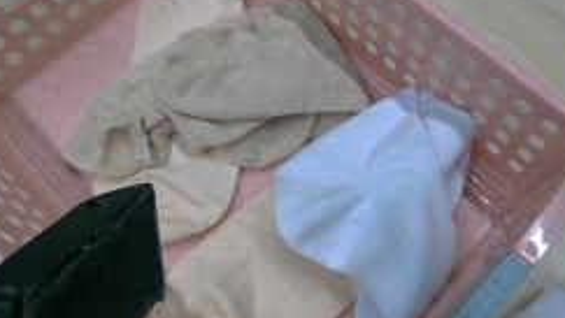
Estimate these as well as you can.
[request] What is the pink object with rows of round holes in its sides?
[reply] A plastic basket
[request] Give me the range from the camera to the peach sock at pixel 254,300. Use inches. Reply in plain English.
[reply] The peach sock at pixel 254,300 sits about 10.4 inches away.
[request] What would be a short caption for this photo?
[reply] Socks in a pink basket
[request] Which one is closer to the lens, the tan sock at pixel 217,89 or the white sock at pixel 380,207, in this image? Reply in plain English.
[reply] That would be the white sock.
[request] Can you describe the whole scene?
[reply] A pink plastic basket with perforated sides holds several soft fabric items that look like socks, in taupe, pale peach and bluish white. A black gripper part reaches in from the lower left, and a light blue piece is visible at the basket's edge on the lower right.
